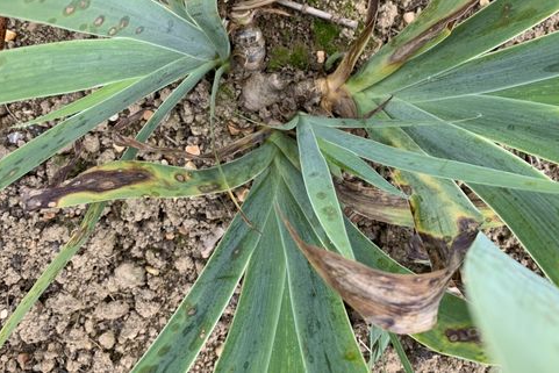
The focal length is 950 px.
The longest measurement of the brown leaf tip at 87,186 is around 0.087 m.
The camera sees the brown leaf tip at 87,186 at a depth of 0.650 m.
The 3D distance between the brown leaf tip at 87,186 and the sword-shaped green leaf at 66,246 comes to 0.063 m.
